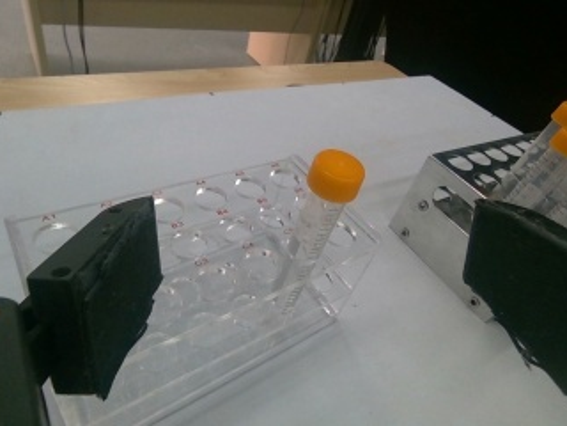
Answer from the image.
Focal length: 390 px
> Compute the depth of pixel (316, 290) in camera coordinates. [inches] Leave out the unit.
9.9
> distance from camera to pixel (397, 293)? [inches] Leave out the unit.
10.8
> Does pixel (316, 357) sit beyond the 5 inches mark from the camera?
yep
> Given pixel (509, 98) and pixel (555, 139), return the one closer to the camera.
pixel (555, 139)
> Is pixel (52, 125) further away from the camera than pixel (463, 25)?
nope
